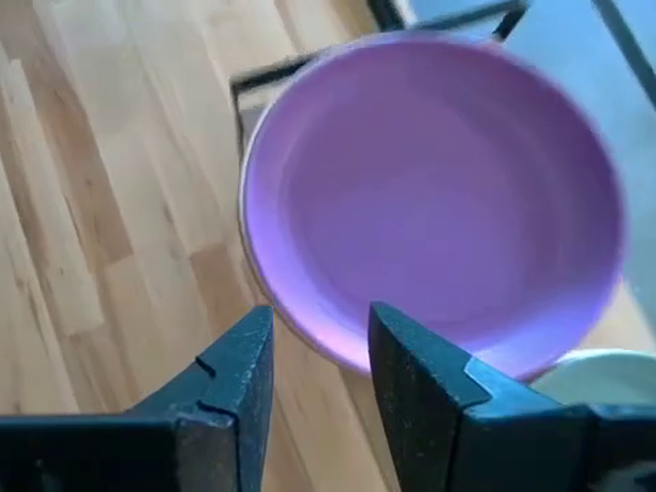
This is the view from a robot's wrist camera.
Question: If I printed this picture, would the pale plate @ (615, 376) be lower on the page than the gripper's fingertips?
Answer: Yes.

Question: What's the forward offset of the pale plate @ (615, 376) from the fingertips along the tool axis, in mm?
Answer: 112 mm in the pointing direction.

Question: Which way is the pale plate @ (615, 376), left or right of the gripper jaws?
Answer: From what I can see, right.

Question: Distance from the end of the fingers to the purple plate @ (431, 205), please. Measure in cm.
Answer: Close to 16.3 cm.

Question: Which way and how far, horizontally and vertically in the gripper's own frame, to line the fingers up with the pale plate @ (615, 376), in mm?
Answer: Move the gripper 179 mm right and 101 mm down.

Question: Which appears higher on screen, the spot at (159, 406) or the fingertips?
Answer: In the image, the fingertips appear higher than the spot at (159, 406).

